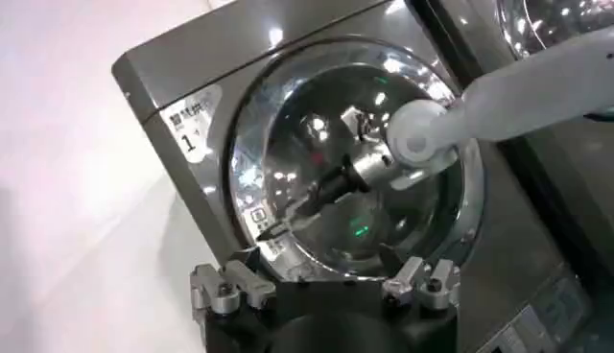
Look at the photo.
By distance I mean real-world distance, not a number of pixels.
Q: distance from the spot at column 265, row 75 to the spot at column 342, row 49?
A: 0.170 m.
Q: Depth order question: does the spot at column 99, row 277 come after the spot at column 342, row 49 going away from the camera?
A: Yes.
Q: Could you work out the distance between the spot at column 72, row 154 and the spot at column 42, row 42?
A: 0.472 m.
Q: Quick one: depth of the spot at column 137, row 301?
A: 1.139 m.
